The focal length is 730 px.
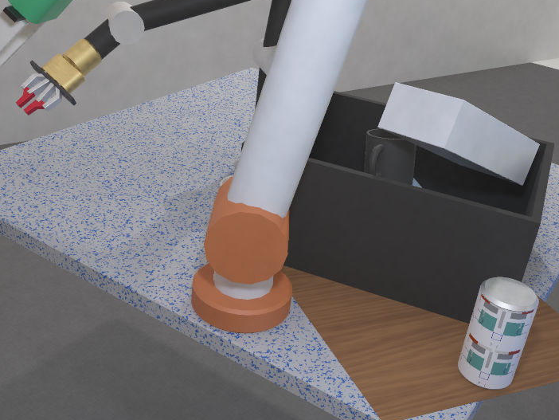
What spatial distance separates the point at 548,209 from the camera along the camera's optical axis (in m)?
1.323

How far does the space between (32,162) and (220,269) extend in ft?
1.775

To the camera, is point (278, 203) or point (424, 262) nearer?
point (278, 203)

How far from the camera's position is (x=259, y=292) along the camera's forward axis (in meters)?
0.913

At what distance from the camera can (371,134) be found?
1.127 meters

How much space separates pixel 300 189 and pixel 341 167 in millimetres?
66

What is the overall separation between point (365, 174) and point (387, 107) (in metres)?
0.116

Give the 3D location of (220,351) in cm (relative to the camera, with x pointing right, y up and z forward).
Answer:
(-7.4, -17.7, 90.8)

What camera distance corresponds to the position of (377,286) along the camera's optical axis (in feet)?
3.309

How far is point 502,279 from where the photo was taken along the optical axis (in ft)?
2.801

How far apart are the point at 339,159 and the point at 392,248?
13.11 inches

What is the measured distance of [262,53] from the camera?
1.244 m

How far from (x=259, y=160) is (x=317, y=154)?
0.472 meters

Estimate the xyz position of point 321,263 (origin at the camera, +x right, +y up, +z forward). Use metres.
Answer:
(0.059, -0.075, 1.028)

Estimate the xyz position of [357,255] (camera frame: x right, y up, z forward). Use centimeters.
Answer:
(10.7, -6.2, 100.1)

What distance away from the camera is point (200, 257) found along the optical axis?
104.8 centimetres

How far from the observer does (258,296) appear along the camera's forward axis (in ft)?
3.002

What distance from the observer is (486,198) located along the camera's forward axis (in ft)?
3.945

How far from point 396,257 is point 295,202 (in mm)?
157
